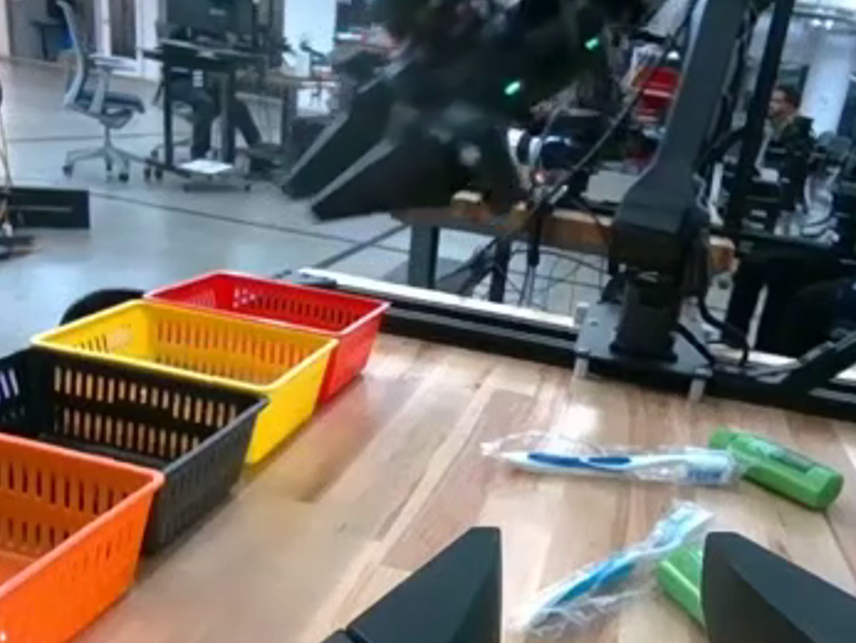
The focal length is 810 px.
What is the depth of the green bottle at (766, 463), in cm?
59.7
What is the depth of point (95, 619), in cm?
34.5
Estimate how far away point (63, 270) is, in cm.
370.8
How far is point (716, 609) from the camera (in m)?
0.10
